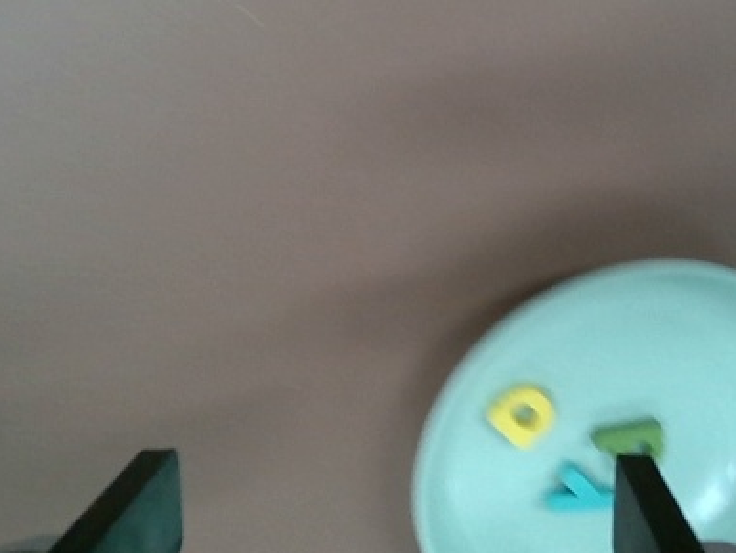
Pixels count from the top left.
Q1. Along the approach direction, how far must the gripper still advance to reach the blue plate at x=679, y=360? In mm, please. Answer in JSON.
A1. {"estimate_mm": 162}

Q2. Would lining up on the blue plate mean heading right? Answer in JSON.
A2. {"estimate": true}

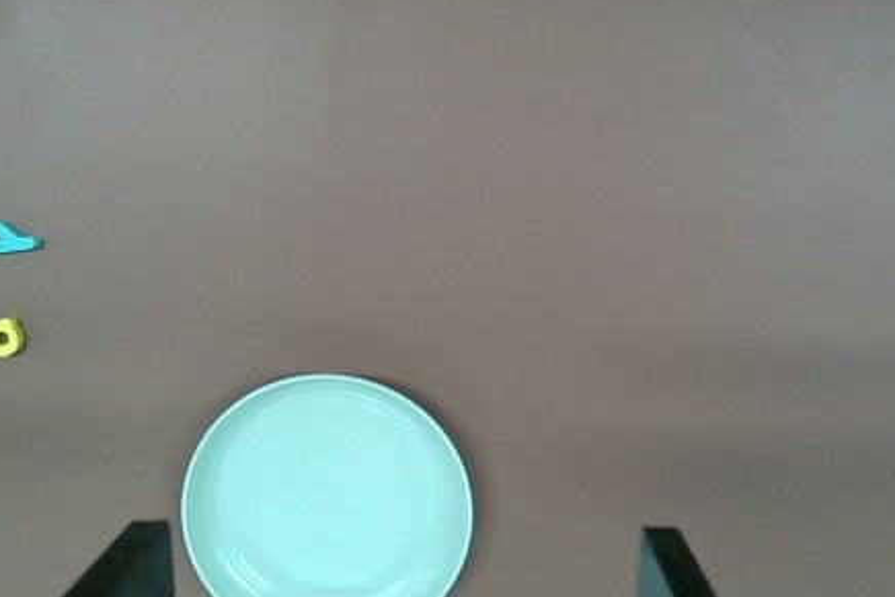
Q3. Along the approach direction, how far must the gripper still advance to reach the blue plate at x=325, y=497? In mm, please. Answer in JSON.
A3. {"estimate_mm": 378}

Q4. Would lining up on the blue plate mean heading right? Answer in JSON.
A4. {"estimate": false}

